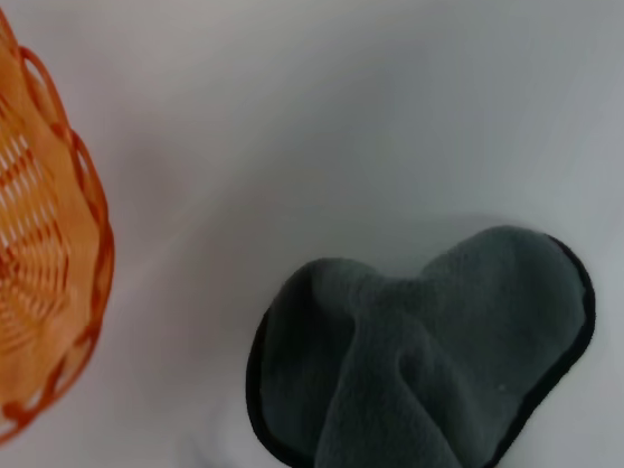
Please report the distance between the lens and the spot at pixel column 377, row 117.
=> 0.352 m
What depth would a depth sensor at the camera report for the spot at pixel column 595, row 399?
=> 0.341 m
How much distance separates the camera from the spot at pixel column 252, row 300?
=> 0.352 m
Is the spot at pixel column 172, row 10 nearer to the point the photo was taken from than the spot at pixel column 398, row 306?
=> no
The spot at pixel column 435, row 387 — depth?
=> 0.259 m
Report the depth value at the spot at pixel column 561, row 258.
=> 0.330 m
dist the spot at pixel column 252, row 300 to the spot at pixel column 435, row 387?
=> 0.122 m
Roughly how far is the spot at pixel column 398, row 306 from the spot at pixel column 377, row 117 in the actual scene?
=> 0.136 m
